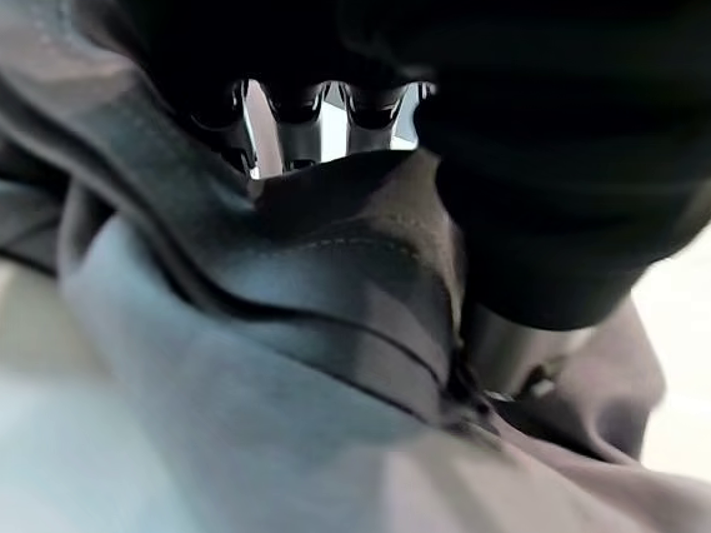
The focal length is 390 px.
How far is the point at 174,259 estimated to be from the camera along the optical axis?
0.083 metres

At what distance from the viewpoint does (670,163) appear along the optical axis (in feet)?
0.162

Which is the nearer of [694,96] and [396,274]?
[694,96]

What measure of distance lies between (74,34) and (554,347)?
12.3 cm

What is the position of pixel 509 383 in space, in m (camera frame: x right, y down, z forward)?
(0.037, 0.028, 0.093)

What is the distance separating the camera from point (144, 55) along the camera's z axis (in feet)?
0.294

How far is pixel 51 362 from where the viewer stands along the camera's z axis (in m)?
0.096

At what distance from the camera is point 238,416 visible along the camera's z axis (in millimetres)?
75

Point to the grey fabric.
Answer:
(326, 385)

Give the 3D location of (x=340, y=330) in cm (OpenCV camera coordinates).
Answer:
(-0.3, 1.3, 7.8)

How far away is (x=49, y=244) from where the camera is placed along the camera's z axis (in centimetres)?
10.6

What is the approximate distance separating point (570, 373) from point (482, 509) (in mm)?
68

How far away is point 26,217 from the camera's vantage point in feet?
0.340

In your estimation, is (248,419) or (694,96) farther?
(248,419)

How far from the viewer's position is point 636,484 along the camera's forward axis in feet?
0.334

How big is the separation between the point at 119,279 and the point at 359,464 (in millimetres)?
61

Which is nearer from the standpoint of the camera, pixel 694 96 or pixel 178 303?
pixel 694 96

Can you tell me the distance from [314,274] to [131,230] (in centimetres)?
4.0
